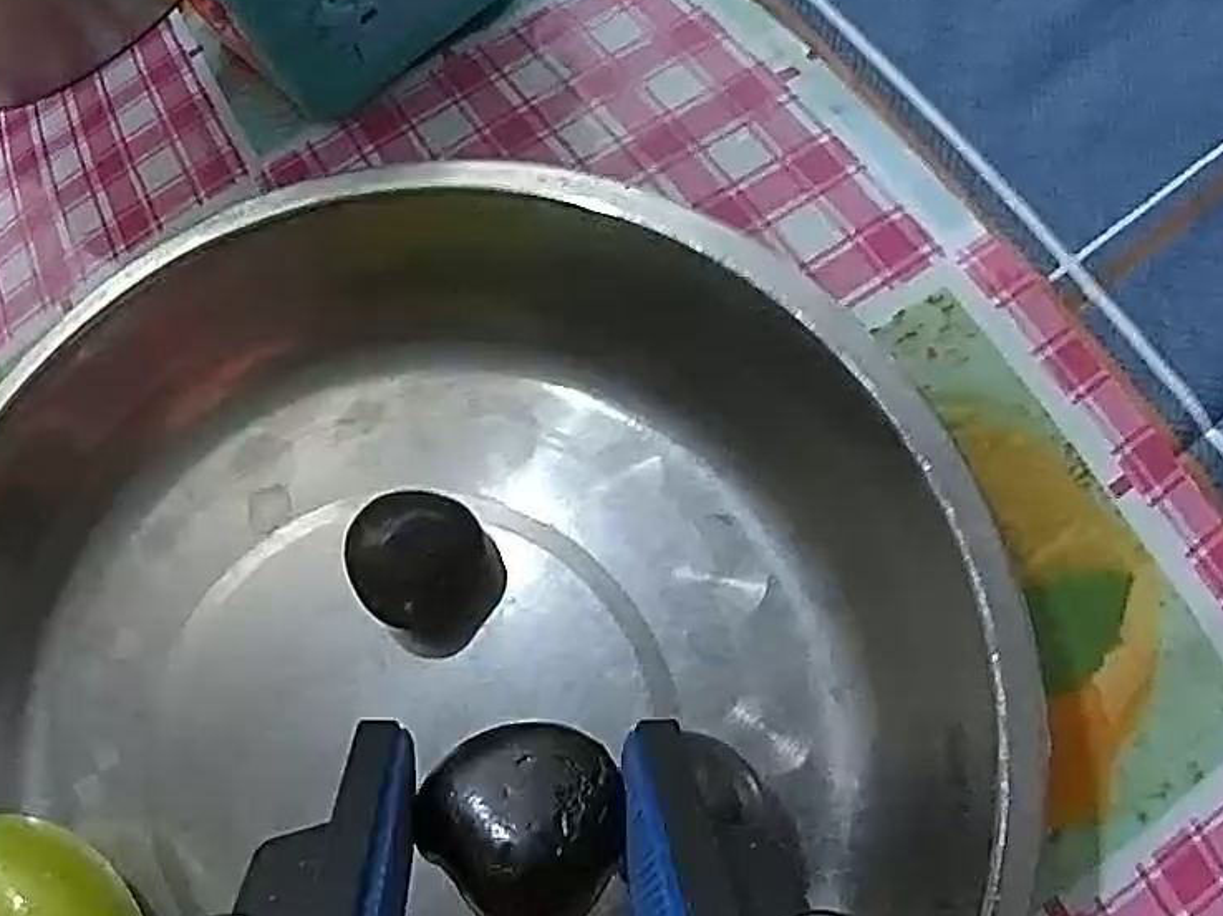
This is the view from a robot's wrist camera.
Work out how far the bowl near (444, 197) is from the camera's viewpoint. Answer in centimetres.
Around 20.0 centimetres
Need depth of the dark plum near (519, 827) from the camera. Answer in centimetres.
Around 11.1 centimetres
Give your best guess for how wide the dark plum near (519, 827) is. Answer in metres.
Around 0.024 metres
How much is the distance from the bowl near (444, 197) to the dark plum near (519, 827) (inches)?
Around 5.2 inches
